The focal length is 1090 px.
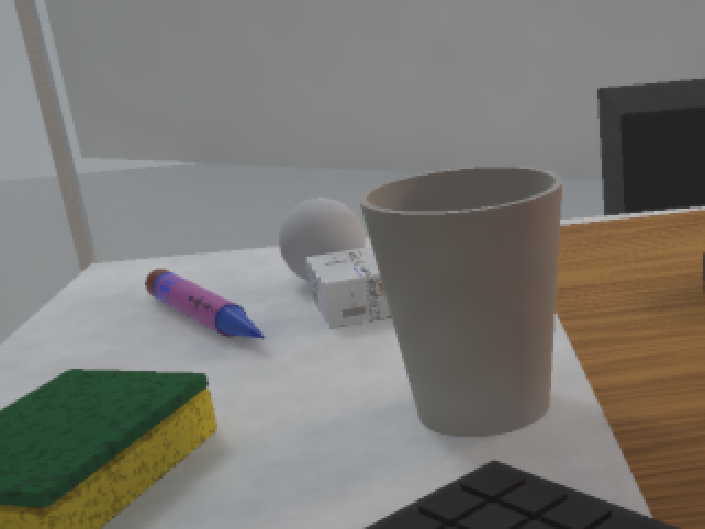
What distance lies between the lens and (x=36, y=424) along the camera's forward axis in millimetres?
445

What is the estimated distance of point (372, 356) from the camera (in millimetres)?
546

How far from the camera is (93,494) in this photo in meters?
0.405

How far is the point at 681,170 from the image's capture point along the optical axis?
7.042 feet

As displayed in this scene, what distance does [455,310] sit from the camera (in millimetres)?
417

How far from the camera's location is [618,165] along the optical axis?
87.70 inches
